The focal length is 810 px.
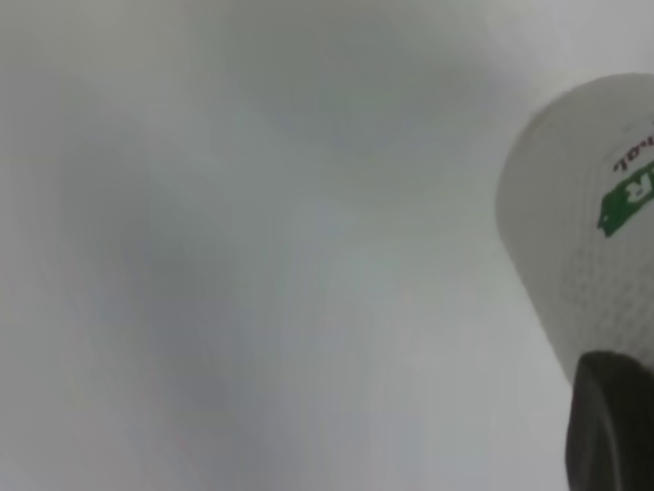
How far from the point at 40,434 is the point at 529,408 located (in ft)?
0.72

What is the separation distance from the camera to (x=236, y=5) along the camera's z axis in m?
0.33

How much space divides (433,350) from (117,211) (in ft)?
0.49

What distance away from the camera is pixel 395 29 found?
0.33m

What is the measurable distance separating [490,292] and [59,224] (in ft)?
0.61

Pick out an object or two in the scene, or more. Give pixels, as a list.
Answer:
- cup (636, 234)

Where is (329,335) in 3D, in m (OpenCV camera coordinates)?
(0.001, 0.039, 0.357)

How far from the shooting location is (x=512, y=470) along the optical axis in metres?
0.37

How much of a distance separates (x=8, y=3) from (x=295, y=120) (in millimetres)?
124

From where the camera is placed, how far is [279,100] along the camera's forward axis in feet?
1.10

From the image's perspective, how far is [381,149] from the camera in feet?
1.11

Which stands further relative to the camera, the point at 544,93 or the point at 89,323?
the point at 89,323

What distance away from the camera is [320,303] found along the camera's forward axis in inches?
13.94

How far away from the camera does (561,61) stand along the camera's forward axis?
0.33 m

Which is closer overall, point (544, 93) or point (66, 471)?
point (544, 93)

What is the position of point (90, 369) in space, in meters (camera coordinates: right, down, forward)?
(-0.104, 0.055, 0.362)

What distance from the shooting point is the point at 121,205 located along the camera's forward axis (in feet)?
1.13
